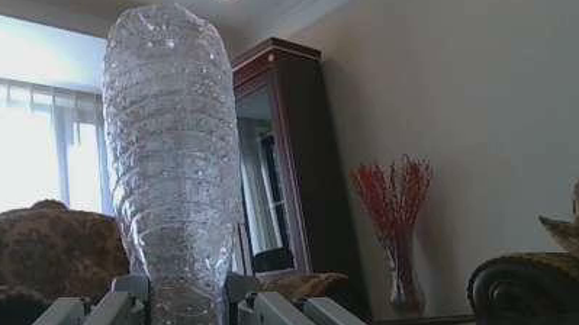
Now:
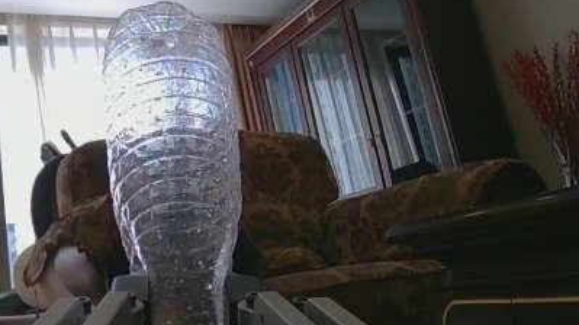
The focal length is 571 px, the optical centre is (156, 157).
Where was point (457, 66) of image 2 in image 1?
[314, 169]
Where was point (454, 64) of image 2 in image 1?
[312, 167]
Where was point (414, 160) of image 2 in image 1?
[278, 246]
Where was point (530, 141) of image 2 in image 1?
[369, 243]
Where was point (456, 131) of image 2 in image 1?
[308, 229]
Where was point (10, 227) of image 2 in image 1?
out of view
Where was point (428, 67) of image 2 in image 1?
[290, 168]
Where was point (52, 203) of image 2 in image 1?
out of view
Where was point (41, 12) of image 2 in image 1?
out of view
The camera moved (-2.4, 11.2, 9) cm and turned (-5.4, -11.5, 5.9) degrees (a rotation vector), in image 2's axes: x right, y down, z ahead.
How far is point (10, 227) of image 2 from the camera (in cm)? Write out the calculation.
In image 1: out of view, so can't triangulate
Depth ≈ 359.2 cm
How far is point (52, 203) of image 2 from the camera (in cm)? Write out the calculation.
In image 1: out of view, so can't triangulate
Depth ≈ 175.3 cm
